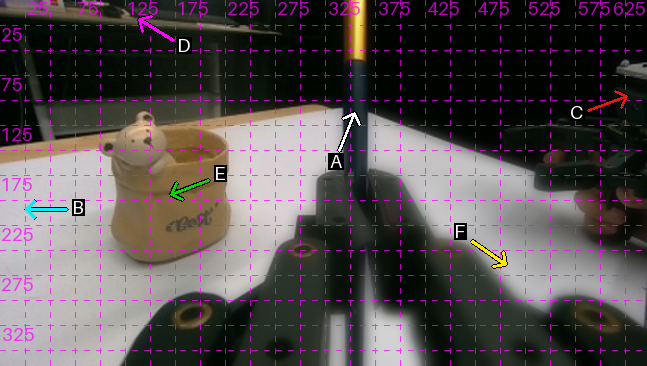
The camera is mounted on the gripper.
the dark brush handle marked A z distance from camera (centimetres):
9.3
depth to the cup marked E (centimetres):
21.5
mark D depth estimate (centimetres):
117.4
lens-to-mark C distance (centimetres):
29.4
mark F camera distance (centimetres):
29.1
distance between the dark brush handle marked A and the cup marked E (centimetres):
16.6
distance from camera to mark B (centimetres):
27.1
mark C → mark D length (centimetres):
137.8
